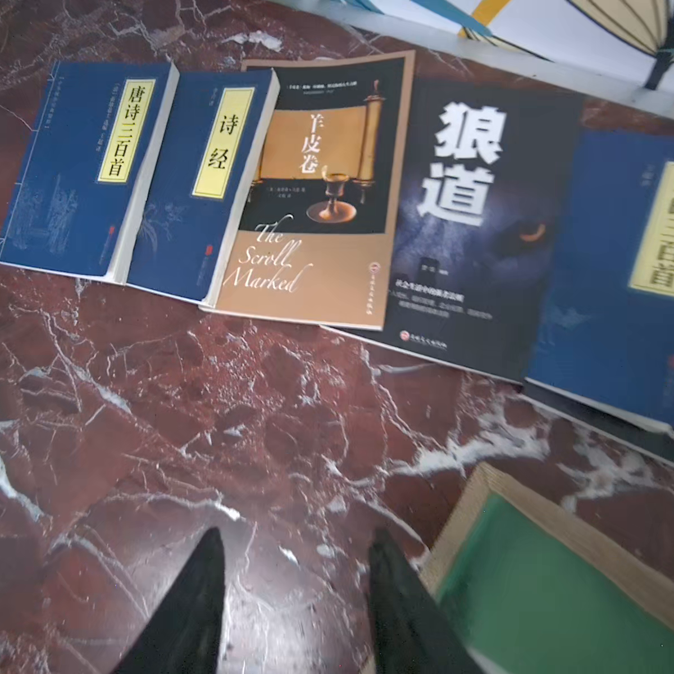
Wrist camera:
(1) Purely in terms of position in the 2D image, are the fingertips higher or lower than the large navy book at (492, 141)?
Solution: lower
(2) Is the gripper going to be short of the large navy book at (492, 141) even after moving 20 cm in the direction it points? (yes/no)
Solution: yes
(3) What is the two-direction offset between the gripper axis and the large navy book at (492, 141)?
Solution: right 15.1 cm, up 8.0 cm
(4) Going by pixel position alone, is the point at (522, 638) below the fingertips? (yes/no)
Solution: yes
